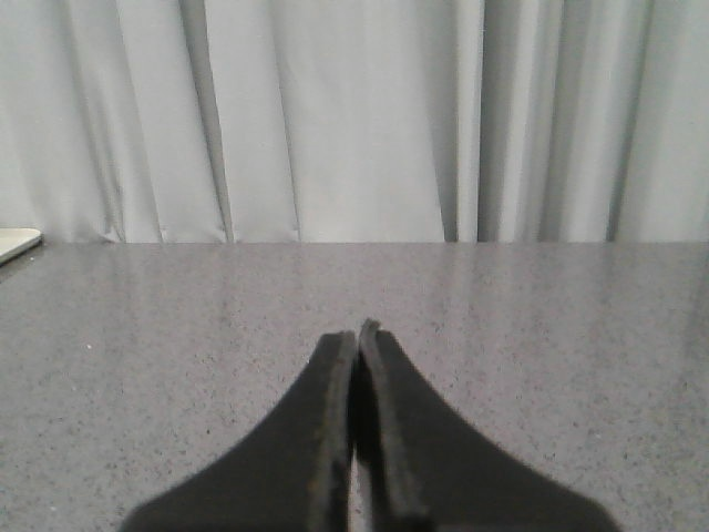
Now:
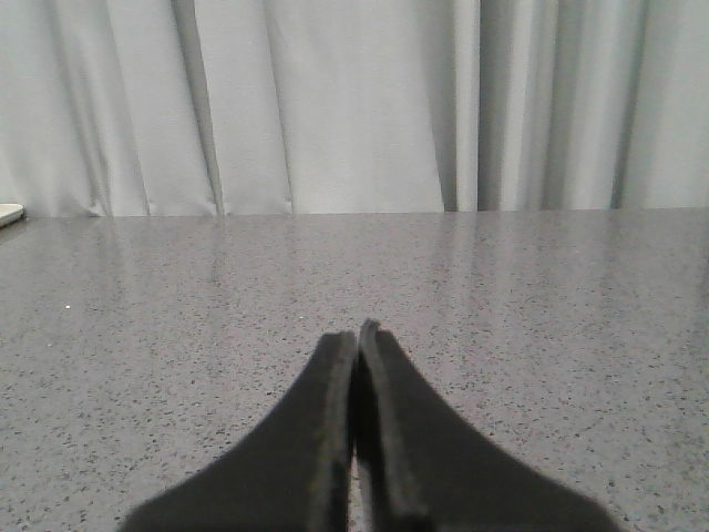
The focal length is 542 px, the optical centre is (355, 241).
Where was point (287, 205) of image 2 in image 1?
[294, 234]
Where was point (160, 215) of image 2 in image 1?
[172, 242]
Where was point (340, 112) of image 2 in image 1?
[346, 145]
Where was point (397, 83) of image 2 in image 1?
[401, 119]
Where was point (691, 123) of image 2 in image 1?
[685, 160]
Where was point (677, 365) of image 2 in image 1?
[660, 410]
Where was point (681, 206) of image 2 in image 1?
[675, 239]
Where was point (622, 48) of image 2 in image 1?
[618, 88]
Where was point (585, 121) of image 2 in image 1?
[582, 156]
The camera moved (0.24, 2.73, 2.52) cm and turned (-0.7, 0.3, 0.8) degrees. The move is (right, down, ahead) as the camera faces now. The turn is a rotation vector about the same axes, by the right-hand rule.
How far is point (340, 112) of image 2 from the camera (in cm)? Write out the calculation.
In image 1: (346, 145)
Lens distortion: small
Without the rotation = (346, 145) rotated by (0.7, -0.3, -0.8) degrees = (342, 138)
Parallax in y = 138 - 112 = 26 px
Pixels from centre = 138 - 241 = -103 px
Depth = (focal length * move down - pixels from centre * move ahead) / parallax = (542 * 2.73 - (-103) * 2.52) / 26 = (1479.66 - (-259.56)) / 26 = 1739.22 / 26 = 66.9 cm
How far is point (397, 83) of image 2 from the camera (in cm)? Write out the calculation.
In image 1: (401, 119)
Lens distortion: small
Without the rotation = (401, 119) rotated by (0.7, -0.3, -0.8) degrees = (397, 111)
Parallax in y = 111 - 83 = 28 px
Pixels from centre = 111 - 241 = -130 px
Depth = (focal length * move down - pixels from centre * move ahead) / parallax = (542 * 2.73 - (-130) * 2.52) / 28 = (1479.66 - (-327.6)) / 28 = 1807.26 / 28 = 64.5 cm
